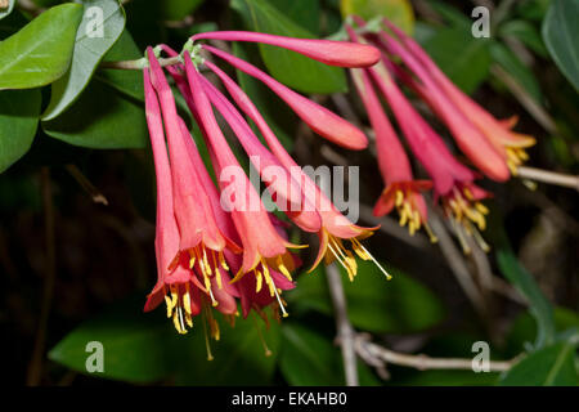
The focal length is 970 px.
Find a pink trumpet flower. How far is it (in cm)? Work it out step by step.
Position in the image: (171, 241)
Edge pixels: (143, 71), (192, 323)
Size in pixels = sqrt((192 - 143)^2 + (323 - 71)^2) = 257 px
True size ≈ 4.7 cm
Depth = focal length * true size / size in pixels = 970 * 4.7 / 257 = 17.7 cm
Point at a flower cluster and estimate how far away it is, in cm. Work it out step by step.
Position in the image: (230, 209)
Edge pixels: (218, 337), (248, 34)
Size in pixels = sqrt((248 - 218)^2 + (337 - 34)^2) = 304 px
True size ≈ 5.7 cm
Depth = focal length * true size / size in pixels = 970 * 5.7 / 304 = 18.2 cm
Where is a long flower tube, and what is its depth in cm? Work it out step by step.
Position in the image: (241, 196)
Edge pixels: (184, 54), (277, 294)
Size in pixels = sqrt((277 - 184)^2 + (294 - 54)^2) = 257 px
True size ≈ 4.6 cm
Depth = focal length * true size / size in pixels = 970 * 4.6 / 257 = 17.4 cm
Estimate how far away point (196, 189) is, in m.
0.18
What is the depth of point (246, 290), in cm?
19.2
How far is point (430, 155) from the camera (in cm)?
23.9
